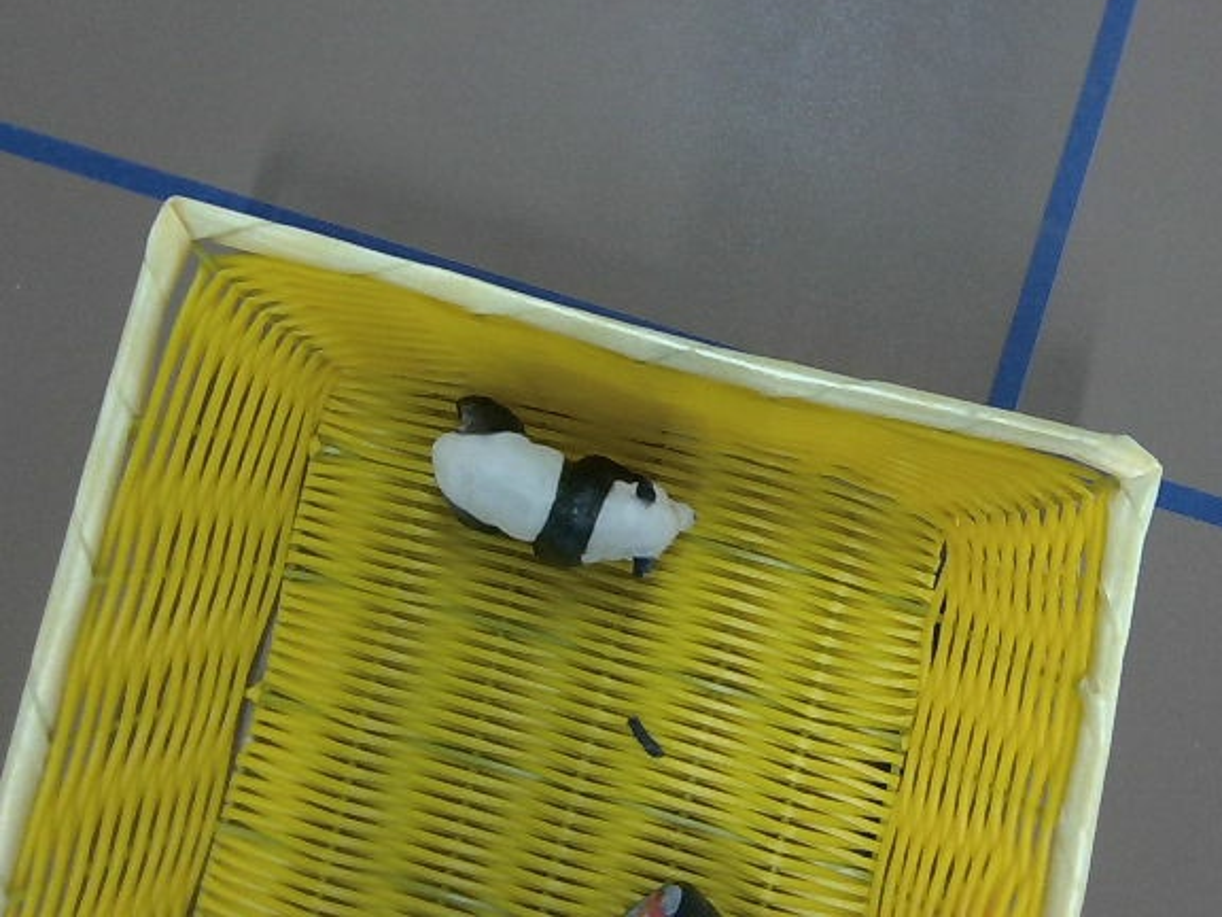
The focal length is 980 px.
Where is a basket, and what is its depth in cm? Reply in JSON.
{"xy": [312, 695], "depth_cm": 32.5}
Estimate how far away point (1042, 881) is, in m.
0.266
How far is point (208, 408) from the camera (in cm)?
29.4
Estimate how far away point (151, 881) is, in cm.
30.5
